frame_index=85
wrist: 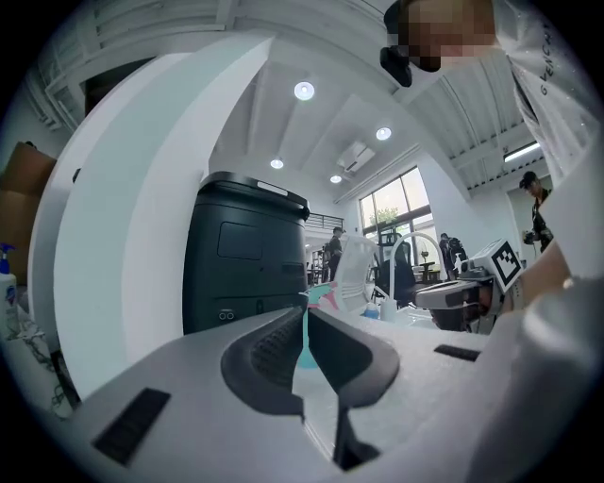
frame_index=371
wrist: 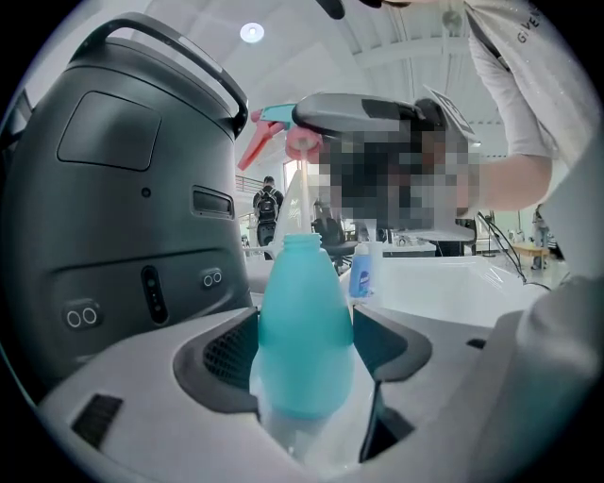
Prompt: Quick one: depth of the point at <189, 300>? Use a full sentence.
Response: The point at <189, 300> lies at roughly 0.20 metres from the camera.

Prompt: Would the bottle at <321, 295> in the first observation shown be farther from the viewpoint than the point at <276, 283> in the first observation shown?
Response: no

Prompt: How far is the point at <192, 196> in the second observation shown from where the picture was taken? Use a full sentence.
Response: The point at <192, 196> in the second observation shown has a depth from the camera of 0.22 metres.

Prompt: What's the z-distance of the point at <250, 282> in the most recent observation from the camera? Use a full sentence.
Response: The depth of the point at <250, 282> in the most recent observation is 0.59 metres.

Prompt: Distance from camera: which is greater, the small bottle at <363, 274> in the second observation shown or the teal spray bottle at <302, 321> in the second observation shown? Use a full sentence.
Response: From the camera's viewpoint, the farther of the small bottle at <363, 274> in the second observation shown and the teal spray bottle at <302, 321> in the second observation shown is the small bottle.

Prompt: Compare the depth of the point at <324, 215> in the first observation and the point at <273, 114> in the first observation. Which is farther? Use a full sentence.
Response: As for the point at <324, 215> in the first observation and the point at <273, 114> in the first observation, the farther away is the point at <324, 215> in the first observation.

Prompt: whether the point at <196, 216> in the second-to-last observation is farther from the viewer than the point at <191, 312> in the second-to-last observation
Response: yes

